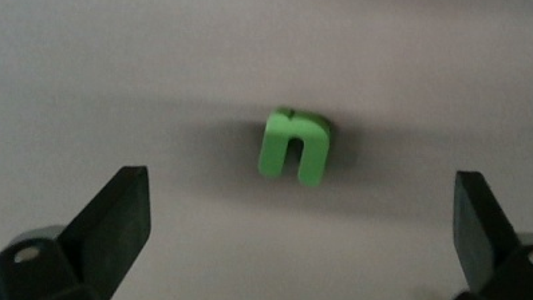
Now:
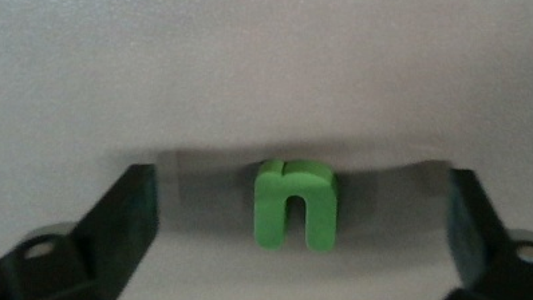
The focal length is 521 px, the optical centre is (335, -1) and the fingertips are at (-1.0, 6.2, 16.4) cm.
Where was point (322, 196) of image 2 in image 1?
[318, 142]
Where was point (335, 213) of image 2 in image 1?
[325, 156]
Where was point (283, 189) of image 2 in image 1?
[289, 130]
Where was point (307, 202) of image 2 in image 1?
[305, 145]
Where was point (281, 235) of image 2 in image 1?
[281, 166]
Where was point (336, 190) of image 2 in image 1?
[330, 139]
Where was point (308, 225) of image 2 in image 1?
[302, 163]
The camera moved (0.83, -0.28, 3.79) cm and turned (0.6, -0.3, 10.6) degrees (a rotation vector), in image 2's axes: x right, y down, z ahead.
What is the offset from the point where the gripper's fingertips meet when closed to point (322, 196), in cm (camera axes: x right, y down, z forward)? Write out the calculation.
Same point in image 1: (318, 142)
Lens distortion: small
Without the rotation = (318, 142) rotated by (-0.6, 0.3, -10.6) degrees = (348, 148)
Shift in y = 148 - 196 = -48 px
Pixels from centre = 148 - (-1) = 149 px
Depth = (focal length * move down - pixels from centre * move ahead) / shift = (521 * (-0.28) - 149 * 3.79) / (-48) = (-145.88 - 564.71) / (-48) = -710.59 / (-48) = 14.8 cm
Right of the camera = (x - centre x) * depth / focal length = (322 - 335) * 14.8 / 521 = -0.4 cm
Down from the camera = (y - centre y) * depth / focal length = (196 - (-1)) * 14.8 / 521 = 5.6 cm
Offset = (right, down, depth) - fingertips = (-0.4, 5.6, 14.8) - (-1.0, 6.2, 16.4) = (0.6, -0.6, -1.6) cm
Is that point where the fingertips would close? yes
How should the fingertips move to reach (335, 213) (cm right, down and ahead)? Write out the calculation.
Same point in image 1: (325, 156)
Lens distortion: small
Without the rotation = (325, 156) rotated by (-0.6, 0.3, -10.6) degrees = (357, 161)
Shift in y = 161 - 213 = -52 px
Pixels from centre = 161 - (-1) = 162 px
Depth = (focal length * move down - pixels from centre * move ahead) / shift = (521 * (-0.28) - 162 * 3.79) / (-52) = (-145.88 - 613.98) / (-52) = -759.86 / (-52) = 14.6 cm
Right of the camera = (x - centre x) * depth / focal length = (335 - 335) * 14.6 / 521 = 0.0 cm
Down from the camera = (y - centre y) * depth / focal length = (213 - (-1)) * 14.6 / 521 = 6.0 cm
Offset = (right, down, depth) - fingertips = (0.0, 6.0, 14.6) - (-1.0, 6.2, 16.4) = (1.0, -0.2, -1.8) cm
Is that point where the fingertips would close? yes
